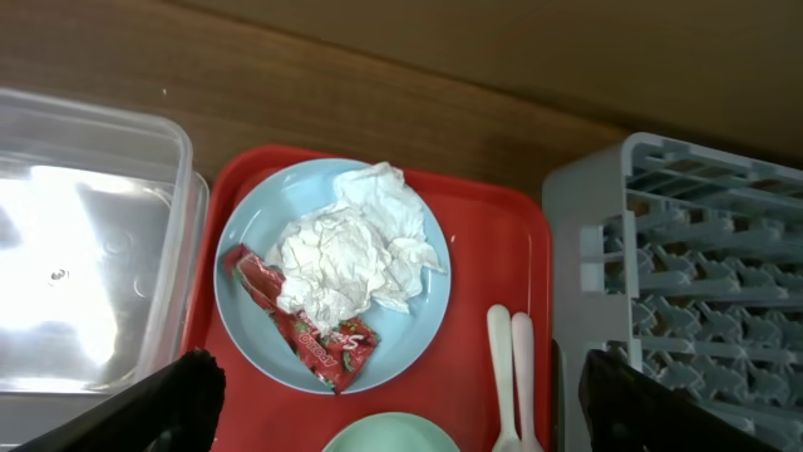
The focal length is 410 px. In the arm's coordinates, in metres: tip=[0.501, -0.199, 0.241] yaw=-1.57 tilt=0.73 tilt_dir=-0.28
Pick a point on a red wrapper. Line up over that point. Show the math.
Red wrapper: pixel (329, 345)
Going straight down, the gripper lands at: (324, 340)
Offset right in the picture ~ 0.004 m
Offset up in the picture ~ -0.005 m
Picture right, in the arm's axes = (cos(yaw), sin(yaw)) = (cos(-1.57), sin(-1.57)) = (0.001, -1.000)
Picture up, in the arm's axes = (-sin(yaw), cos(yaw)) = (1.000, 0.001)
Move = offset right * picture right + offset up * picture up = 0.004 * (0.001, -1.000) + (-0.005) * (1.000, 0.001) = (-0.005, -0.004) m
Goal = tip + move = (0.501, -0.199) + (-0.005, -0.004) = (0.496, -0.203) m
Length of the move = sqrt((-0.005)**2 + (-0.004)**2) = 0.006 m
Lined up before moving (within 0.02 m)? 0.006 < 0.02, so yes
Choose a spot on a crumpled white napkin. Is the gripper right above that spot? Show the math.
Crumpled white napkin: pixel (339, 251)
Going straight down, the gripper lands at: (324, 340)
Offset right in the picture ~ 0.009 m
Offset up in the picture ~ 0.071 m
Picture right, in the arm's axes = (cos(yaw), sin(yaw)) = (cos(-1.57), sin(-1.57)) = (0.001, -1.000)
Picture up, in the arm's axes = (-sin(yaw), cos(yaw)) = (1.000, 0.001)
Move = offset right * picture right + offset up * picture up = 0.009 * (0.001, -1.000) + 0.071 * (1.000, 0.001) = (0.071, -0.009) m
Goal = tip + move = (0.501, -0.199) + (0.071, -0.009) = (0.572, -0.208) m
Length of the move = sqrt(0.071**2 + (-0.009)**2) = 0.072 m
Lined up (within 0.02 m)? 0.072 >= 0.02, so no
